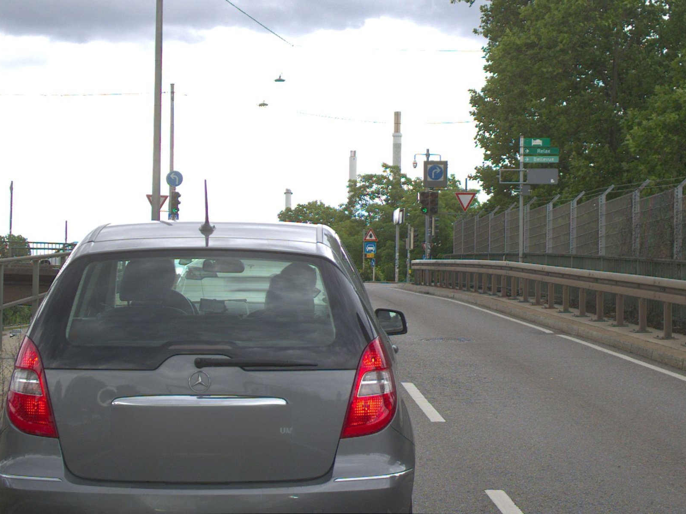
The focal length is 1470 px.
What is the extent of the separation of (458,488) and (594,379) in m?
7.01

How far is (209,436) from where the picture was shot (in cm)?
570

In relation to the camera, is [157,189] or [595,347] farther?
[157,189]

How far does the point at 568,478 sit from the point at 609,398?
458 centimetres

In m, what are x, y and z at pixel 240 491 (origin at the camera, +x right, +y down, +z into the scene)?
(-0.40, 0.90, 5.68)

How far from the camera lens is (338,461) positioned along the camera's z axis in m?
5.74

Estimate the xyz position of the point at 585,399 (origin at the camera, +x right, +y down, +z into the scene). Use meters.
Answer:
(2.26, 1.32, 13.76)

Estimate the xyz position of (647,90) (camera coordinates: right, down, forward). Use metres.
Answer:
(7.68, -4.19, 37.22)

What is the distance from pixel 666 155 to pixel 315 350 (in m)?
27.7

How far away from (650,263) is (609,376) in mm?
8085

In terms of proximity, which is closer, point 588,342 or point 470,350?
point 470,350

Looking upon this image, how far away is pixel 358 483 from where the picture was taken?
576cm

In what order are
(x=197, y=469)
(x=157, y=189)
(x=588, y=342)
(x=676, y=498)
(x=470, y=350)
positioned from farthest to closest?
(x=157, y=189)
(x=588, y=342)
(x=470, y=350)
(x=676, y=498)
(x=197, y=469)

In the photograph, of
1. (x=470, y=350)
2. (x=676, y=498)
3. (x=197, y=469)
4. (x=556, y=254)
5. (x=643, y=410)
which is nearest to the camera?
(x=197, y=469)

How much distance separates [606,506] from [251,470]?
3410 mm

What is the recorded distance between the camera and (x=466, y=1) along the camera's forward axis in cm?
4406

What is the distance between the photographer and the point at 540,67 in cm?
3599

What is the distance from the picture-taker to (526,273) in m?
30.9

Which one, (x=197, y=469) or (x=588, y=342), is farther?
(x=588, y=342)

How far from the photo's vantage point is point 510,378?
51.3ft

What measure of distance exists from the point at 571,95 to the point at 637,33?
224 centimetres

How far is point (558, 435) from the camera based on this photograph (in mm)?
11341

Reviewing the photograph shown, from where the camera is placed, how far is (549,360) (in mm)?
17911
